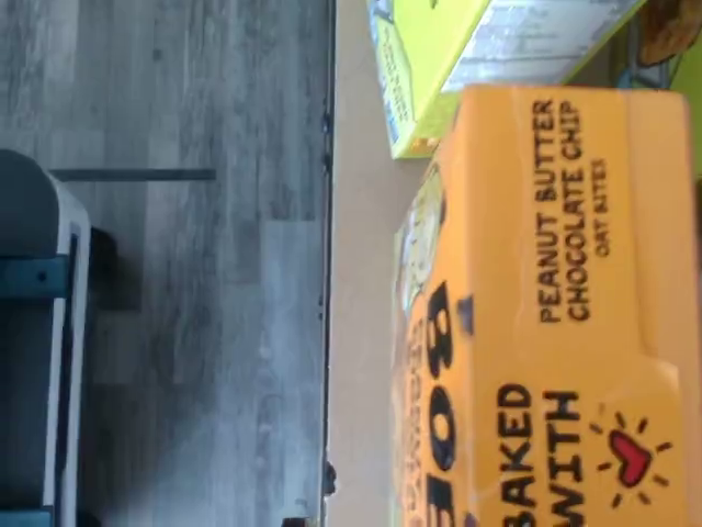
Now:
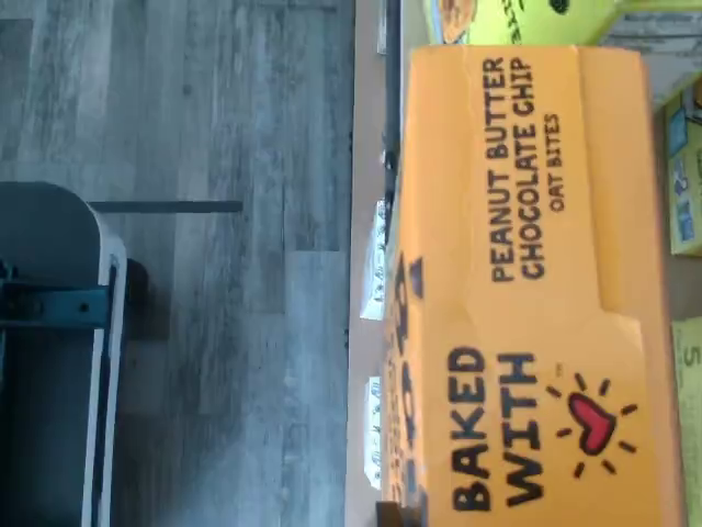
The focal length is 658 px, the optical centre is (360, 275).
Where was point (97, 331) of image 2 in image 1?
[56, 300]
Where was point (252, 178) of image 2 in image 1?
[225, 145]
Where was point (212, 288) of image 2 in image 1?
[184, 257]
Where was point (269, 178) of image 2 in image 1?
[242, 146]
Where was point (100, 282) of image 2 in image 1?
[59, 251]
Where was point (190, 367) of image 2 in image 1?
[163, 337]
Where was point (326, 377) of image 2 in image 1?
[301, 347]
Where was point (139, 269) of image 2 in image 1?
[107, 238]
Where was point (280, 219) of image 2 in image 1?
[254, 187]
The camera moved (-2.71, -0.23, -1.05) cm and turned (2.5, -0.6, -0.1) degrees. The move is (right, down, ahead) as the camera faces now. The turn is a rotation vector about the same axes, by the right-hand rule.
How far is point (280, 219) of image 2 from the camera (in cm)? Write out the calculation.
Match in image 1: (254, 187)
Lens distortion: small
Corrected for the turn = (254, 187) rotated by (-2.5, 0.6, 0.1) degrees = (262, 216)
Shift in x = 262 - 280 = -18 px
Pixels from centre = 262 - 360 = -98 px
Depth = (focal length * move right - pixels from centre * move ahead) / shift = (658 * (-2.71) - (-98) * (-1.05)) / (-18) = (-1783.18 - 102.9) / (-18) = -1886.08 / (-18) = 104.8 cm
